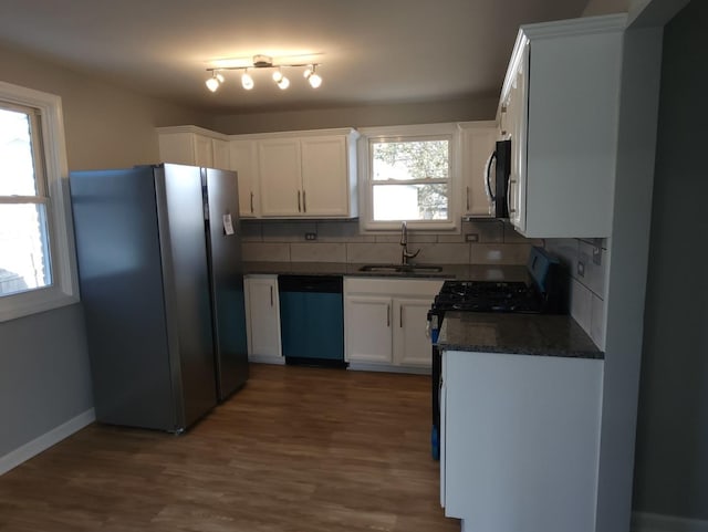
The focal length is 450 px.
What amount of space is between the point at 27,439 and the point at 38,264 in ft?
3.49

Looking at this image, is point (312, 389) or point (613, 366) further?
point (312, 389)

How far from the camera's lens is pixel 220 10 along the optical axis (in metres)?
2.11

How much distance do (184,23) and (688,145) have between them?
232cm

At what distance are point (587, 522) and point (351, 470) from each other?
1198 millimetres

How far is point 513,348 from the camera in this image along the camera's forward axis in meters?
1.78

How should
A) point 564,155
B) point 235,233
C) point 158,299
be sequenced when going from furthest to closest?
point 235,233 → point 158,299 → point 564,155

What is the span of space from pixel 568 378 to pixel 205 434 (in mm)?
2276

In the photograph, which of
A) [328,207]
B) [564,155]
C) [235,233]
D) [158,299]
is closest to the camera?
[564,155]

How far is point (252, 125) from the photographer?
15.0 feet

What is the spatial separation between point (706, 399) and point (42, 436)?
353 cm

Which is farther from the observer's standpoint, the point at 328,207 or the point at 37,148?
the point at 328,207

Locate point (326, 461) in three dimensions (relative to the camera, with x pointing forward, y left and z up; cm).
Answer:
(260, 16, -114)

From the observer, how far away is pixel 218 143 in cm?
416

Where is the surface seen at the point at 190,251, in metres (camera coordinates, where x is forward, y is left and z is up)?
(2.94, 1.07, 0.09)

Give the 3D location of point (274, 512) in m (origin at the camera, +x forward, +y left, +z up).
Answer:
(2.18, 0.38, -1.20)

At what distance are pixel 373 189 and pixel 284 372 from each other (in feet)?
6.19

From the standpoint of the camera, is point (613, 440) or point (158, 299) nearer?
point (613, 440)

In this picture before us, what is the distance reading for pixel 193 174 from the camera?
2.95 metres

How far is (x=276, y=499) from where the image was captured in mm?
2281

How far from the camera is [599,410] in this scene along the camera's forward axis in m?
1.73

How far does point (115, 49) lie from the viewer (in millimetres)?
2615

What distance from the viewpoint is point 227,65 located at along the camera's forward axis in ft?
9.58
